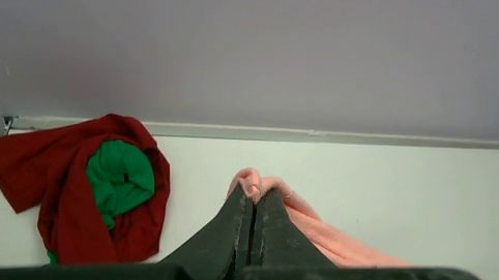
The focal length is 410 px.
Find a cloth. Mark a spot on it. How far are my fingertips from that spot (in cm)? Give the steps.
Where the fingertips would meet: at (260, 190), depth ≈ 14.9 cm
Cloth: at (39, 165), depth ≈ 68.9 cm
Forward = object depth - fingertip depth = 68.9 - 14.9 = 54.0 cm
Right of the fingertips ≈ -40.0 cm
Down from the fingertips ≈ 1.7 cm
Distance = √(forward² + right² + down²) = √(54.0² + (-40.0)² + 1.7²) = 67.2 cm
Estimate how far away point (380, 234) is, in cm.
77.2
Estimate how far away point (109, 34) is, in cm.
65.9
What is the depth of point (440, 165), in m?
0.923
